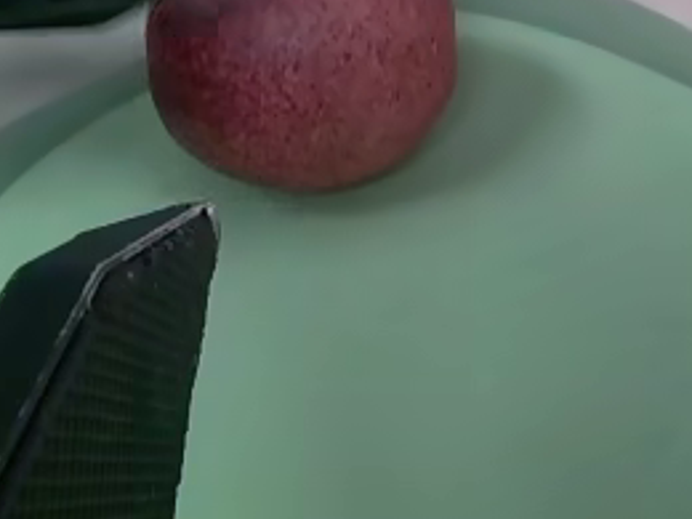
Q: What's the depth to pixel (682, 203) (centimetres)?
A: about 21.1 cm
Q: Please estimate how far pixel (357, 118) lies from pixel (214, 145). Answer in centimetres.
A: about 3.0 cm
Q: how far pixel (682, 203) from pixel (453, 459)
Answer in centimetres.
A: about 7.4 cm
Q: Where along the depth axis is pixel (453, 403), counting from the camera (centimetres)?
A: about 18.8 cm
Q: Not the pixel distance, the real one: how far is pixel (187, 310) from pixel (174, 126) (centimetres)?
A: about 13.1 cm
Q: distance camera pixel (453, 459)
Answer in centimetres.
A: about 18.0 cm
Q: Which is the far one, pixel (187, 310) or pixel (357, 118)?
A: pixel (357, 118)
